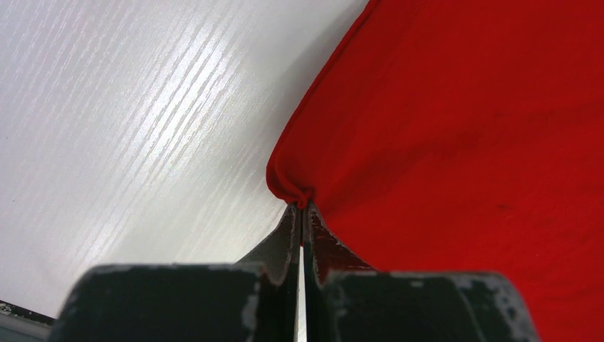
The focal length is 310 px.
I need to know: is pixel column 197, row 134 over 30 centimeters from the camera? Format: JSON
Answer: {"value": false}
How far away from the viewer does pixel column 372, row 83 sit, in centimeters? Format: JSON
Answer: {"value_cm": 14.9}
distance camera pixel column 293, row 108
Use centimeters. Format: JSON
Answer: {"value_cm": 15.5}
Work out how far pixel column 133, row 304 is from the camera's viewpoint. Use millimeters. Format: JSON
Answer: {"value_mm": 31}
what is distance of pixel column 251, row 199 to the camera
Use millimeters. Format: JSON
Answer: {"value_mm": 168}
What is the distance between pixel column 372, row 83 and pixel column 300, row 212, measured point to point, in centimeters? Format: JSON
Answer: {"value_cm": 7.2}
